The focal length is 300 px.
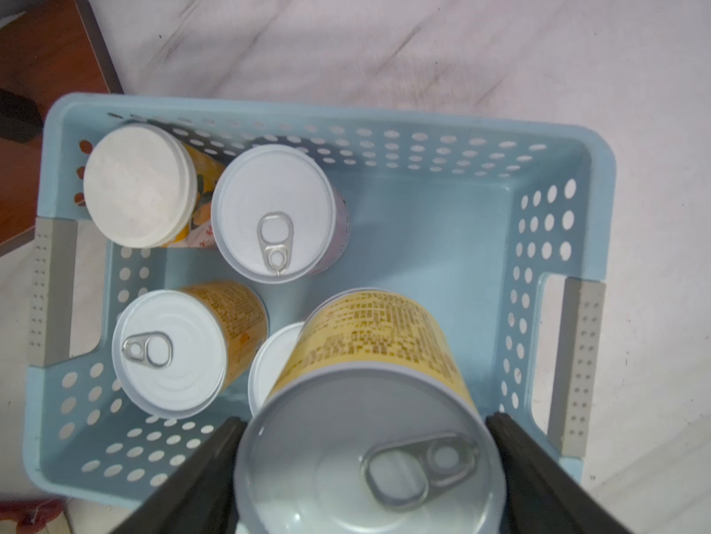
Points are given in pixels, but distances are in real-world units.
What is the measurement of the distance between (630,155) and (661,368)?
146 mm

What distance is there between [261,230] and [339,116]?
0.075 m

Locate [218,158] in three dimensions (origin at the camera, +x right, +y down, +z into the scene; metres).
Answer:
(-0.106, -0.079, 0.235)

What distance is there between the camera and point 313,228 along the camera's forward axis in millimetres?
176

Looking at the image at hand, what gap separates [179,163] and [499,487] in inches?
7.72

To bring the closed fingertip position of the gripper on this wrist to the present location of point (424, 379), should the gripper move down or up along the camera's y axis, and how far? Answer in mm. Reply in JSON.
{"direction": "up", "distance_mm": 22}

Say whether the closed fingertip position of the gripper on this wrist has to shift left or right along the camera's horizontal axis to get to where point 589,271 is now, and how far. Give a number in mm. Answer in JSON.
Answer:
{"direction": "right", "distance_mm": 107}

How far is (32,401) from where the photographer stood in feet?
0.591

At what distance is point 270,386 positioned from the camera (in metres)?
0.182

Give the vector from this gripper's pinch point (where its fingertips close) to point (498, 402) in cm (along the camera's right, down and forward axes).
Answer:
(9.9, 4.1, 11.5)

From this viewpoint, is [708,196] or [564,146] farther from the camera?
[708,196]

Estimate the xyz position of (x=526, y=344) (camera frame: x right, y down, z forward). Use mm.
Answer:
(104, 44, 180)

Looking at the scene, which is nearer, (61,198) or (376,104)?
(61,198)

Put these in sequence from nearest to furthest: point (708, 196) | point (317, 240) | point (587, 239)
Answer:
point (587, 239), point (317, 240), point (708, 196)

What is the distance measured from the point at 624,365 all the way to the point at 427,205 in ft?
0.593

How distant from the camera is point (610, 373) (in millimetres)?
216

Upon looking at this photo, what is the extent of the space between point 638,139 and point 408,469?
26.5cm

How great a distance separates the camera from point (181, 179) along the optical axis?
16.9 centimetres

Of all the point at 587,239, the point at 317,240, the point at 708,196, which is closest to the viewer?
the point at 587,239

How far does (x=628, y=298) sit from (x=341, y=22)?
28.8 centimetres

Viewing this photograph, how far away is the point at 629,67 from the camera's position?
0.675 ft

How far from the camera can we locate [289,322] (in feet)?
0.796

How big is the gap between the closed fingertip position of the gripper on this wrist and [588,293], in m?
0.120

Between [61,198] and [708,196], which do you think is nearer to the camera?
[61,198]

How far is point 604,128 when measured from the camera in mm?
209

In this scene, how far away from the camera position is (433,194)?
0.222 metres

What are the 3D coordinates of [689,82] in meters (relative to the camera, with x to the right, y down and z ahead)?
(0.236, -0.121, 0.202)
